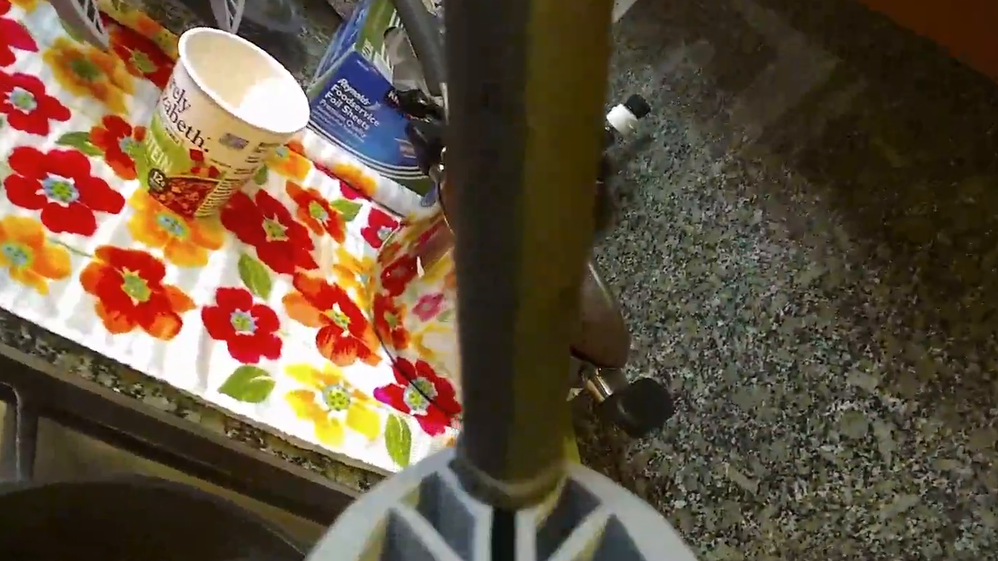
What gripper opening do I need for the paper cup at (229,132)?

74 mm.

